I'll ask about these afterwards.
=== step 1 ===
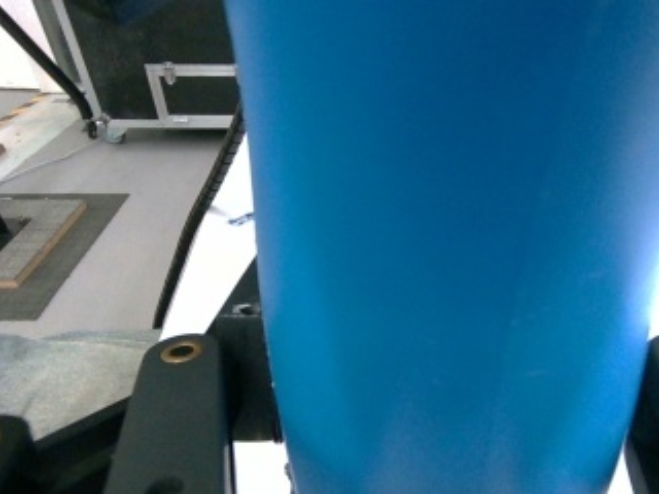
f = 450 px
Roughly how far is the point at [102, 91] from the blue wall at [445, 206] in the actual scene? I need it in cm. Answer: 209
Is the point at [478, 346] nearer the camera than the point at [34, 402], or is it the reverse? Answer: point at [478, 346]
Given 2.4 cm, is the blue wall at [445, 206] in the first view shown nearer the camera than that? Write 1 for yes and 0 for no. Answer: 0
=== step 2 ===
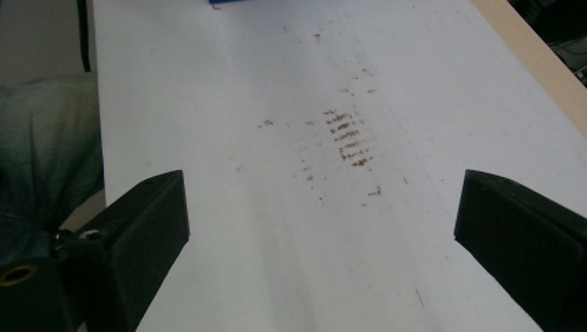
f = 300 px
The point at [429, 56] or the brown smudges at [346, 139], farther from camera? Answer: point at [429, 56]
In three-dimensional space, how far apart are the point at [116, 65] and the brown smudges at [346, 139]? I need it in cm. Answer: 27
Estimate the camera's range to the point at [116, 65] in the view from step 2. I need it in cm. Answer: 33
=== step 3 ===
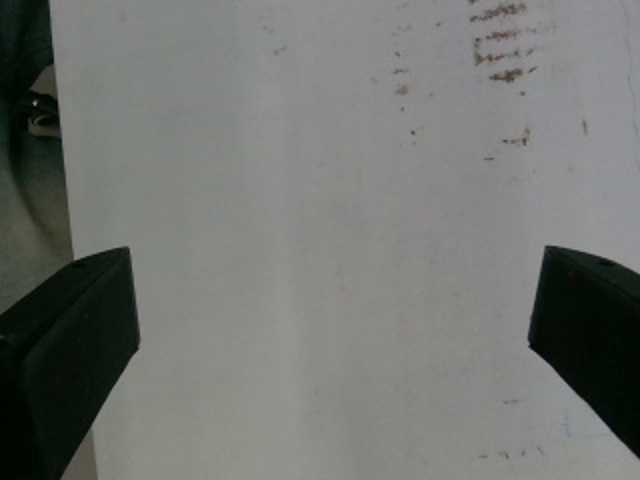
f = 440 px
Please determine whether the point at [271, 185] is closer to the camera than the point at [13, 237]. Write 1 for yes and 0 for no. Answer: 1
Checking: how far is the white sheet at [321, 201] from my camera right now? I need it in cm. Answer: 23
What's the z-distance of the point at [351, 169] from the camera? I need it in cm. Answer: 23
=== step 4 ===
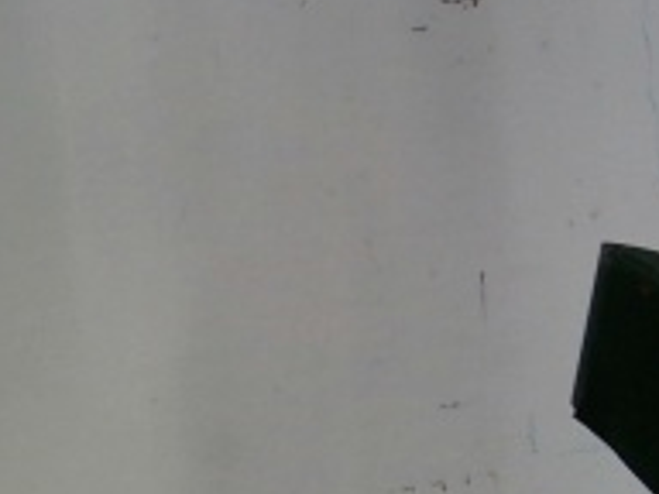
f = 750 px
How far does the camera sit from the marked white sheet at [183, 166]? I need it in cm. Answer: 24
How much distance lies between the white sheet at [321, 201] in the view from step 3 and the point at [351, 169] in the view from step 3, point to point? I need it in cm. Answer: 2
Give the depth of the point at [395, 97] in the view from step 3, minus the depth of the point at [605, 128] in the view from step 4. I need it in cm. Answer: -4
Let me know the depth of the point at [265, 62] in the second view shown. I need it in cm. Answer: 35
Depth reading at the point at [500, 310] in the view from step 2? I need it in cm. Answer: 25
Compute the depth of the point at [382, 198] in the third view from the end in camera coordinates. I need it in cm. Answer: 29
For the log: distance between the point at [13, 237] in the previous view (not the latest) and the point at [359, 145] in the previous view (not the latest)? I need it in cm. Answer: 28
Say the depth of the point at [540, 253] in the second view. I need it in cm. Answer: 7
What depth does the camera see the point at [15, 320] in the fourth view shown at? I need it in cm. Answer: 23
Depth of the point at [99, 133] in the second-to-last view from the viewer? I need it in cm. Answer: 23
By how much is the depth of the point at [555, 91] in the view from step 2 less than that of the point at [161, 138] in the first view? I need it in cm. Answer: 170
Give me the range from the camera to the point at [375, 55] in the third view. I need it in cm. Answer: 23
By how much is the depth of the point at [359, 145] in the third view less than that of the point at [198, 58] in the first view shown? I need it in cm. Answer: 150
